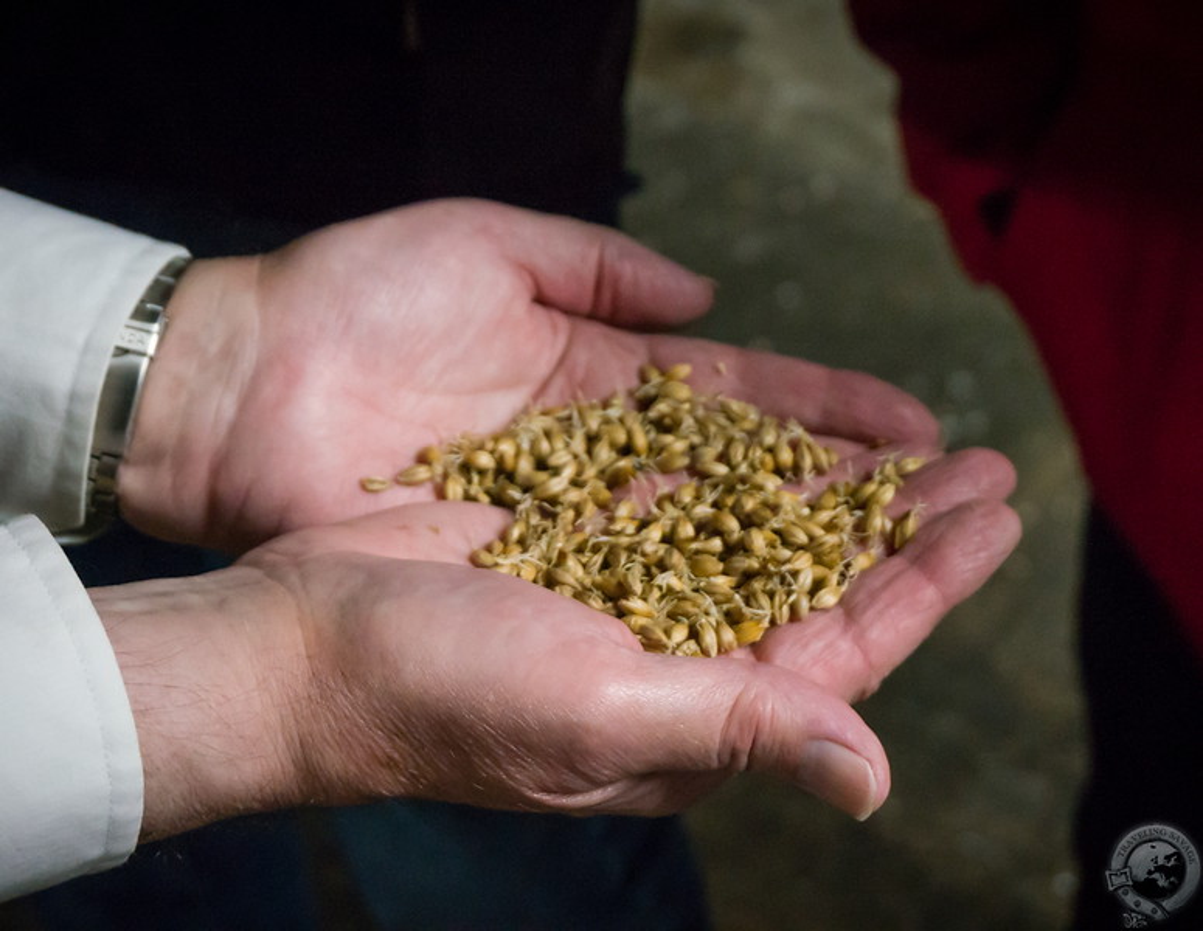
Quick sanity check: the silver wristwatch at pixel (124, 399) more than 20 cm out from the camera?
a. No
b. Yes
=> b
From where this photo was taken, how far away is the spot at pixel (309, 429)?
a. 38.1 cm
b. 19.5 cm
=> a
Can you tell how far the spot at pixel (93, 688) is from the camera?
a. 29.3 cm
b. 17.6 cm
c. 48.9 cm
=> a
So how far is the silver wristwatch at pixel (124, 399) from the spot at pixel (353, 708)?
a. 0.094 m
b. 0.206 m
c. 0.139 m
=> a
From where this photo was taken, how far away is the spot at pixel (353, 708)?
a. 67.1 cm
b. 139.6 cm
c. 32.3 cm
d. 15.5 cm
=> c
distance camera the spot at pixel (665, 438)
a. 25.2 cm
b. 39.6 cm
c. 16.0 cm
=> b
